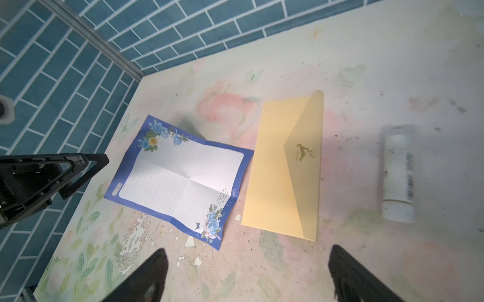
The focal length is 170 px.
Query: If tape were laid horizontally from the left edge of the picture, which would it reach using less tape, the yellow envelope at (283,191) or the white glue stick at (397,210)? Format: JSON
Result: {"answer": "the yellow envelope"}
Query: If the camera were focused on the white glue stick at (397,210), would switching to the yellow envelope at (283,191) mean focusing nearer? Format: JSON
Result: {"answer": "no"}
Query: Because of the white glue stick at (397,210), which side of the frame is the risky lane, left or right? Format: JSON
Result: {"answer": "right"}
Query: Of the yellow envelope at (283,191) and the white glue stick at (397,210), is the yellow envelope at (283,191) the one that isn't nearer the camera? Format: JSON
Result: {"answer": "yes"}
